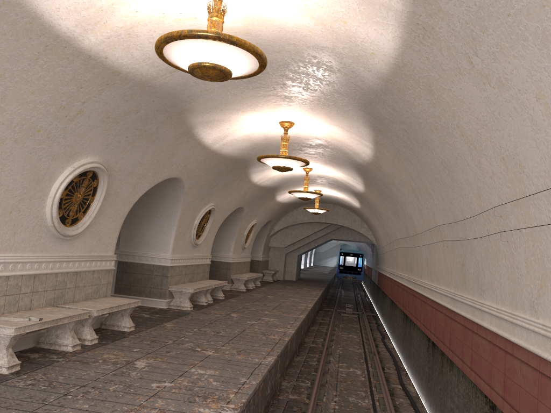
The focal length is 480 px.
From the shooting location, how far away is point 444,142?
5.16 m

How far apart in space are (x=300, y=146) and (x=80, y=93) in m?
6.14

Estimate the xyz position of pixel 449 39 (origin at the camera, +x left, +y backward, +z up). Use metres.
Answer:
(-1.29, -3.55, 1.24)

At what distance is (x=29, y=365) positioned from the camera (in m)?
5.49

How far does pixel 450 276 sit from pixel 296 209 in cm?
1656

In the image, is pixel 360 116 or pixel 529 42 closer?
pixel 529 42

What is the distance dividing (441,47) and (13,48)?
150 inches

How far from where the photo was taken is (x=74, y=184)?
21.9 ft

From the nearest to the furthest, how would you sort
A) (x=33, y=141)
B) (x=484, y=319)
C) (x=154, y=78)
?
(x=484, y=319)
(x=33, y=141)
(x=154, y=78)

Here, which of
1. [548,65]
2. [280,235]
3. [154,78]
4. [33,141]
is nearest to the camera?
[548,65]

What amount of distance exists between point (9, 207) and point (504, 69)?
5.38 m

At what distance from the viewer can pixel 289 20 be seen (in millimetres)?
4946

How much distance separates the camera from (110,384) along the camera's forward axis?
16.7 feet

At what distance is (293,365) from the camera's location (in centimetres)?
1096

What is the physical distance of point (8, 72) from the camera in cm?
463

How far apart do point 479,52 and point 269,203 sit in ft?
49.5

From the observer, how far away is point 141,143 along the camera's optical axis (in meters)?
7.60

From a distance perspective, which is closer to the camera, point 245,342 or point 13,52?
point 13,52

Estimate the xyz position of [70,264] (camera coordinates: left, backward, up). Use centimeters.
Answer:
(306, -710, -86)

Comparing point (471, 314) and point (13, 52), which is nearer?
point (13, 52)

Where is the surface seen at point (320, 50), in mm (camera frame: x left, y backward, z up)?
(-520, -5459, 1782)

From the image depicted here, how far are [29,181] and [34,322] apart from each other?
1.70 meters

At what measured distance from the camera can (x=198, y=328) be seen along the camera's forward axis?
28.9ft
